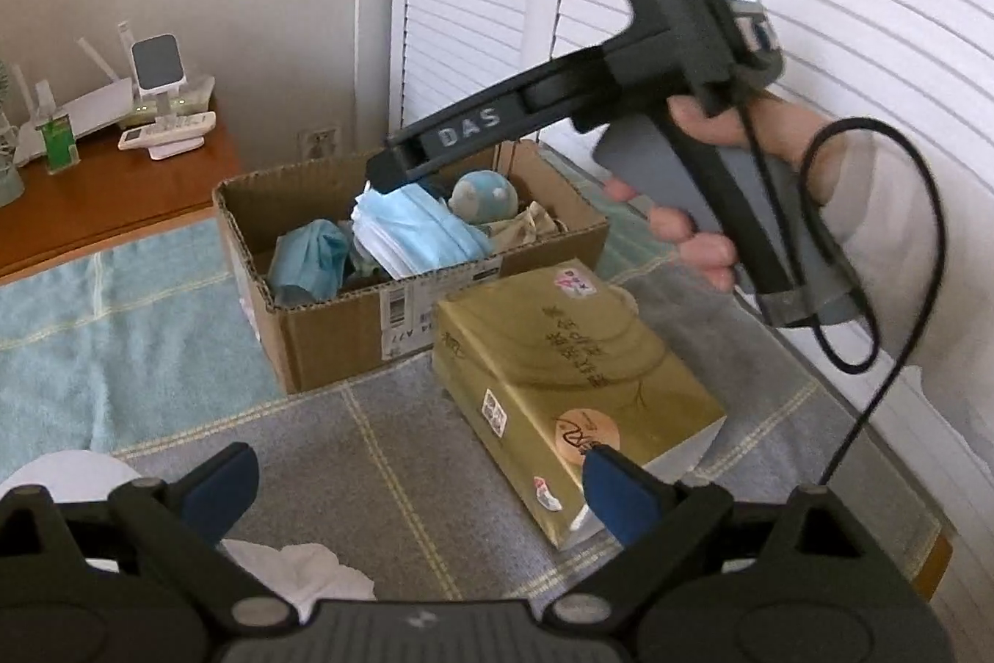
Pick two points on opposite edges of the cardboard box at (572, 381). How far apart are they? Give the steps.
Physical size: about 10.6 cm
Endpoints: (483, 443), (649, 329)
Size in the image = sqrt((649 - 483)^2 + (443 - 329)^2) = 201 px
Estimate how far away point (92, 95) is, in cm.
69.3
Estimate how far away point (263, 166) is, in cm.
101.4
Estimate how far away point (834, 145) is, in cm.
13.5
